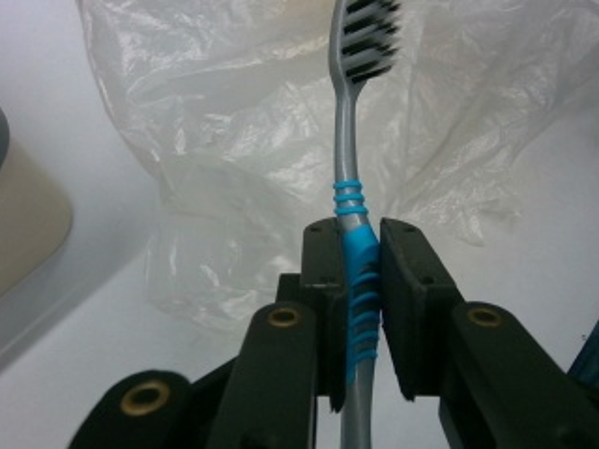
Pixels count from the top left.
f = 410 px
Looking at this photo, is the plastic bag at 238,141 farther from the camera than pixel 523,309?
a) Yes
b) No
a) Yes

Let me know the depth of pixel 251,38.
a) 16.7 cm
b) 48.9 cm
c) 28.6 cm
c) 28.6 cm

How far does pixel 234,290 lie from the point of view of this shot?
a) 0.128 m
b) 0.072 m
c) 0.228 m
c) 0.228 m

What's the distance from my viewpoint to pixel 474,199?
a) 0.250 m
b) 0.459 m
a) 0.250 m

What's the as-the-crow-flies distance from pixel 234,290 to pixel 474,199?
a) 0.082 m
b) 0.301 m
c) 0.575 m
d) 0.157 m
d) 0.157 m

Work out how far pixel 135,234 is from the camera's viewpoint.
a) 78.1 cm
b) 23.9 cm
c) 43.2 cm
b) 23.9 cm

